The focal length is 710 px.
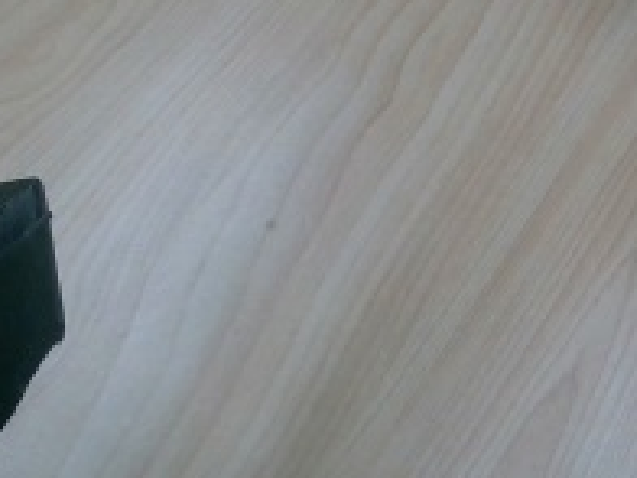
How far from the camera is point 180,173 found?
0.261 metres

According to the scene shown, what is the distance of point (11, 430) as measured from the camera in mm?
219

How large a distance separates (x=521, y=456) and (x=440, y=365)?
3.7 centimetres

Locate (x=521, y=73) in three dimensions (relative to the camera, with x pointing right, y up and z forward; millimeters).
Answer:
(84, 69, 287)

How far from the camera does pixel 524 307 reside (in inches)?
9.46

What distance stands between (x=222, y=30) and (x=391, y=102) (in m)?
0.077

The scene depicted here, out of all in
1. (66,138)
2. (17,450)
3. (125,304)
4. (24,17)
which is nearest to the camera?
(17,450)

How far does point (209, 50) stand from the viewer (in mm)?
287

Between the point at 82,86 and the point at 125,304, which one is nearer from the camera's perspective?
the point at 125,304

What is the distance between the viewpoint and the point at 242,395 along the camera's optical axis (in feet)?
0.740

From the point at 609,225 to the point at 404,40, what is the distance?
0.112 m

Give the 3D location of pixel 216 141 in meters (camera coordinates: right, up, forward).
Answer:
(-0.039, 0.037, 0.268)

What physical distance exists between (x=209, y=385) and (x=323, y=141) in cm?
10.0

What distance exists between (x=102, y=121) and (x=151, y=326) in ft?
0.283

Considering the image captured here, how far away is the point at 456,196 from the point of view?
0.259 m

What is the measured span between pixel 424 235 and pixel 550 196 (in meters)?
0.052

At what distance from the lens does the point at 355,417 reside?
0.732ft

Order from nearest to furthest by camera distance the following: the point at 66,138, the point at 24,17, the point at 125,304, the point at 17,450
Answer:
1. the point at 17,450
2. the point at 125,304
3. the point at 66,138
4. the point at 24,17

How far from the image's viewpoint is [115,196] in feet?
0.840

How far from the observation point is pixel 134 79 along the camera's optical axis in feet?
0.917

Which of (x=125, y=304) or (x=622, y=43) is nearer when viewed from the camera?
(x=125, y=304)

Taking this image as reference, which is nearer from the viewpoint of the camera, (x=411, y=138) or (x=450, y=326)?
(x=450, y=326)

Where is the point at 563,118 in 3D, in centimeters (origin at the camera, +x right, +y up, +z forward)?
(9.8, 4.8, 27.7)
